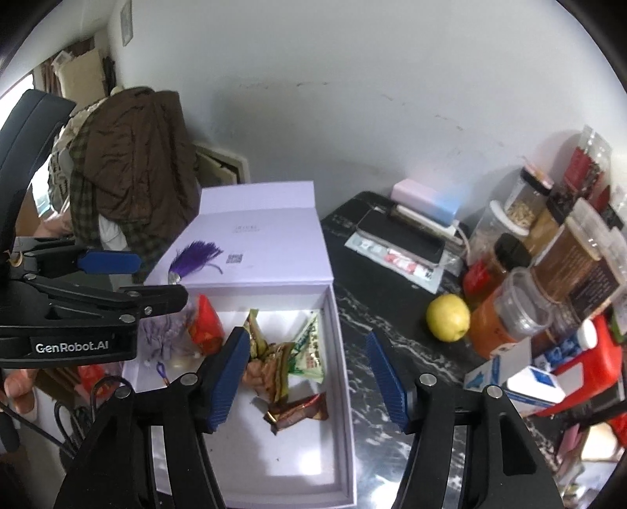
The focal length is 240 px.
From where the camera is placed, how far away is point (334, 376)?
0.214 meters

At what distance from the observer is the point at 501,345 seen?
198 mm

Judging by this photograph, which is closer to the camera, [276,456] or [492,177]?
[276,456]

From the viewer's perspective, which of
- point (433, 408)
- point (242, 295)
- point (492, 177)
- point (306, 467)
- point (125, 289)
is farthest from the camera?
point (492, 177)

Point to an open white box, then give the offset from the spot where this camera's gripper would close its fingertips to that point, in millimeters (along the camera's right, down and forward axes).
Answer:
[340,376], offset (26, 61, 69)

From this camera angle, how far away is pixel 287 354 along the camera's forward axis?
7.86 inches

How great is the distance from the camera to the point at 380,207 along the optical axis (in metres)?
0.423

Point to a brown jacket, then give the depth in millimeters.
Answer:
(133, 156), 500 millimeters

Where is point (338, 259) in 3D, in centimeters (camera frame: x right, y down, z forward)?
(4.1, -1.1, 34.4)

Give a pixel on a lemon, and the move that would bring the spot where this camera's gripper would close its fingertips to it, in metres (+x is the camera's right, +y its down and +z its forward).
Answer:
[448, 317], offset (0.156, 0.020, 0.108)

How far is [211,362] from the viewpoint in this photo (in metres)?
0.085

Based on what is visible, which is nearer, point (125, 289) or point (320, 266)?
point (125, 289)

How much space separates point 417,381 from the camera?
0.075 m

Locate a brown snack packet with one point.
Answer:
(296, 411)

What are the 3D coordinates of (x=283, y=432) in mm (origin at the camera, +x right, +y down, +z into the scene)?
(-26, 163, 197)

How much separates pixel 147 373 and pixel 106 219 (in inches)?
23.63

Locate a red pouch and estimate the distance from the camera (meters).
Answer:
(206, 327), 0.213 meters

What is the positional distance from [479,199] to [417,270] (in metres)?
0.174

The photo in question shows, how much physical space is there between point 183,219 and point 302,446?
72.0 centimetres

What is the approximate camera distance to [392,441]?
0.630 ft

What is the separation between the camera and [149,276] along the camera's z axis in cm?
24.5

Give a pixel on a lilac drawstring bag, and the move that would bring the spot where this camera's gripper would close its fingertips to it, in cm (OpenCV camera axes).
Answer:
[163, 337], offset (-13.4, 2.7, 5.5)

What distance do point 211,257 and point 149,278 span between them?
82 mm
